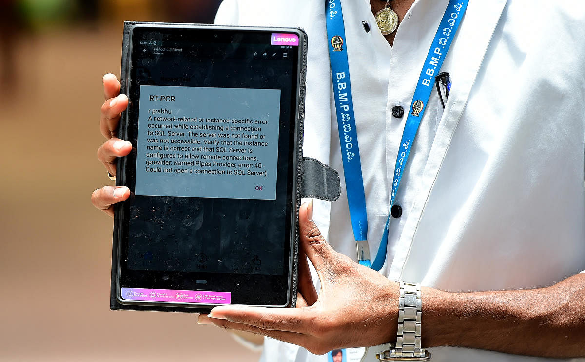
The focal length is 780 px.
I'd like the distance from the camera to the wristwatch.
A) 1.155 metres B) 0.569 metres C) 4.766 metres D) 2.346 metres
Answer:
B) 0.569 metres
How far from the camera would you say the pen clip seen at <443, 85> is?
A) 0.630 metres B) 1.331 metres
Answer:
A) 0.630 metres
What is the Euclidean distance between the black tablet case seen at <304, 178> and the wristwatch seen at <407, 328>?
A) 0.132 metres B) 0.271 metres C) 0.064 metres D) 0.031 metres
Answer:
A) 0.132 metres
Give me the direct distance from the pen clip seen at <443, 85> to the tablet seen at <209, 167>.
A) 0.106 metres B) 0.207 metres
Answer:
B) 0.207 metres
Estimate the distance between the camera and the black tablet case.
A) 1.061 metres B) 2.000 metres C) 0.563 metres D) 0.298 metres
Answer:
C) 0.563 metres
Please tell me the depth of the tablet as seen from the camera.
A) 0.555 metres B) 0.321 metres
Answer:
A) 0.555 metres
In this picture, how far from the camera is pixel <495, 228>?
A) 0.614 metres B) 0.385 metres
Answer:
A) 0.614 metres
